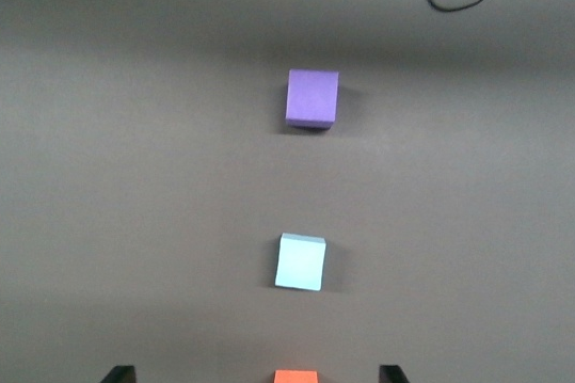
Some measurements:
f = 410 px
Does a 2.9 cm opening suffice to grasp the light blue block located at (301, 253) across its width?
No

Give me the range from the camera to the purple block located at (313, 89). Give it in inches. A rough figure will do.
20 in

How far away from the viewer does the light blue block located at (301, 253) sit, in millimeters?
525 mm

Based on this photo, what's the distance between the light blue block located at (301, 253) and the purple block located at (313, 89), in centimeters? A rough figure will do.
20 cm

